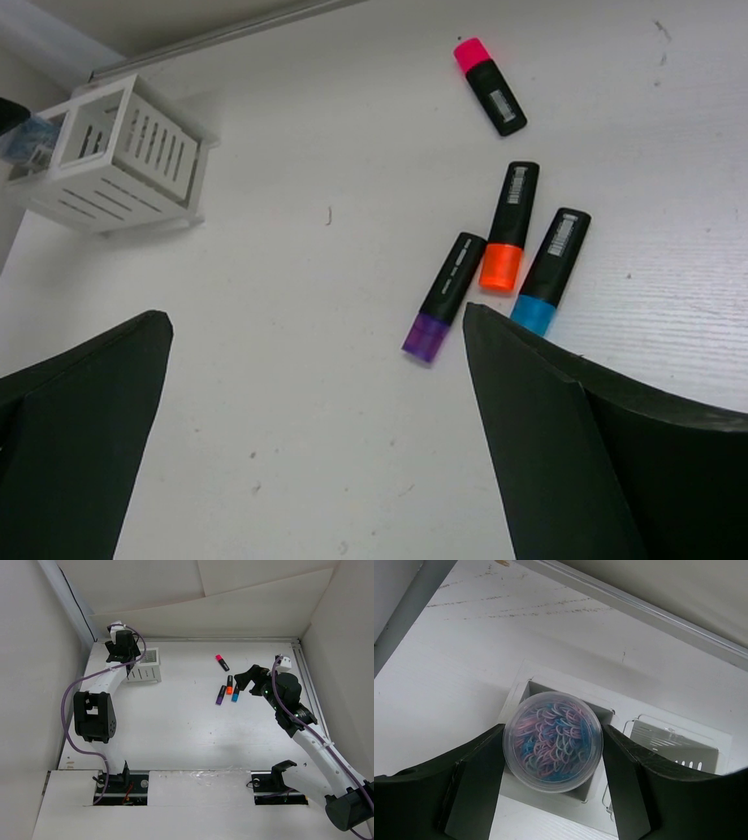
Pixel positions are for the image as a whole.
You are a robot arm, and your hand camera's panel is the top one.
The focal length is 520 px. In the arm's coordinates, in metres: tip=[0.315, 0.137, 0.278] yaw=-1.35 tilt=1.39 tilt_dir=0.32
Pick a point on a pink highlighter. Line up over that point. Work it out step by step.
Pink highlighter: pixel (489, 84)
Spot straight below the gripper: (512, 433)
Gap right in the picture ≈ 0.036 m (measured in the arm's xy plane; from this camera angle, the point appears left of the landing spot)
Gap up in the picture ≈ 0.277 m
Picture right, in the arm's axes = (cos(yaw), sin(yaw)) = (cos(-1.35), sin(-1.35)) = (0.219, -0.976)
Picture up, in the arm's axes = (-sin(yaw), cos(yaw)) = (0.976, 0.219)
Move = gap right × picture right + gap up × picture up = 0.036 × (0.219, -0.976) + 0.277 × (0.976, 0.219) = (0.278, 0.026) m
New position = tip + move = (0.315, 0.137) + (0.278, 0.026) = (0.593, 0.163) m
Distance to move = √(0.278² + 0.026²) = 0.279 m
Lined up to begin with (within 0.02 m)? 0.279 ≥ 0.02, so no
